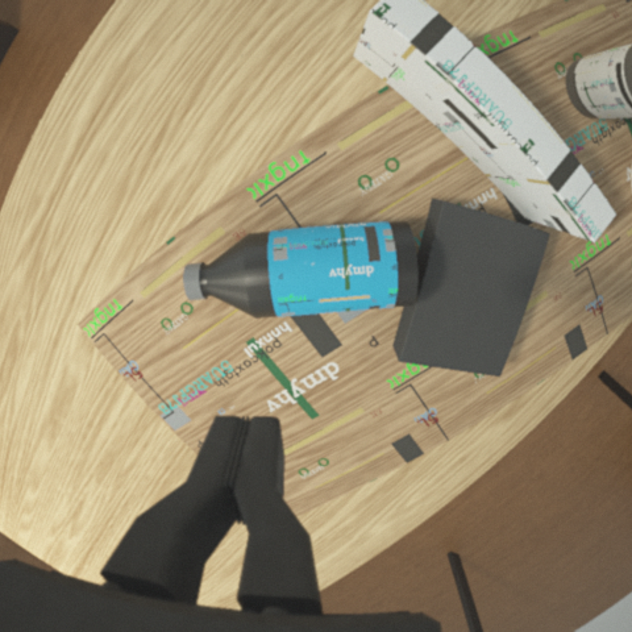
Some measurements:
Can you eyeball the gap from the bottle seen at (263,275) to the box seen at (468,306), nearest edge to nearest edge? About 0.007 metres.
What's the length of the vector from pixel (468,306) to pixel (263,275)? About 0.171 metres.
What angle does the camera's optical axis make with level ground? About 68°.
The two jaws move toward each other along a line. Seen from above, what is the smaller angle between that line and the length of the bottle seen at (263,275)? About 3°.
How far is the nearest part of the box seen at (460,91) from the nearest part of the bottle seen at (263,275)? About 0.080 metres.
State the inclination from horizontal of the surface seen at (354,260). About 23°.
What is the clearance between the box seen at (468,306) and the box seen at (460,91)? About 0.006 metres.
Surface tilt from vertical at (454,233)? About 90°.
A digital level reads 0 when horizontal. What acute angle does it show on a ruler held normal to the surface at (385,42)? About 0°.
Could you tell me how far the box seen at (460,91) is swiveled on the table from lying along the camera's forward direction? About 51°.
